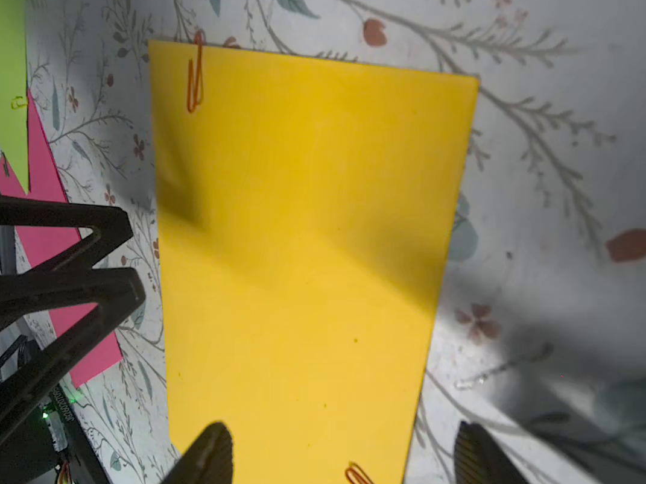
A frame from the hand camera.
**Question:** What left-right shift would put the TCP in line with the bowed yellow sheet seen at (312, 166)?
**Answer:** 12 mm to the left.

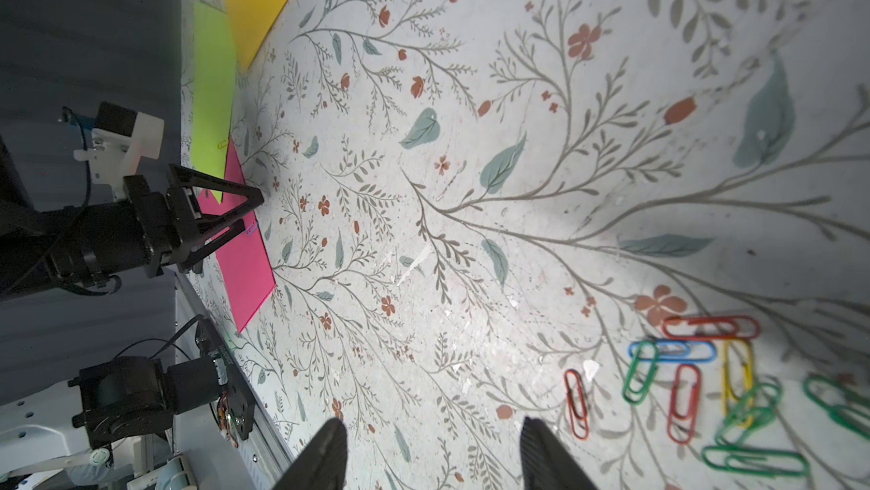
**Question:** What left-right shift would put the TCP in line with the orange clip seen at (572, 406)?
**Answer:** 63 mm to the right.

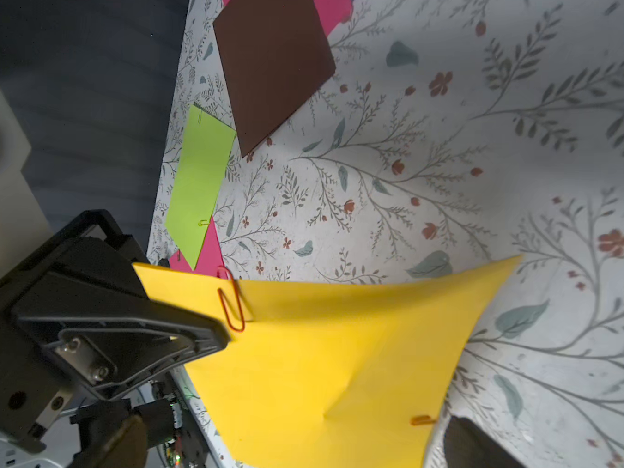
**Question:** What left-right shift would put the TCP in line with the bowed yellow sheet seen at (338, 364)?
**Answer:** 17 mm to the right.

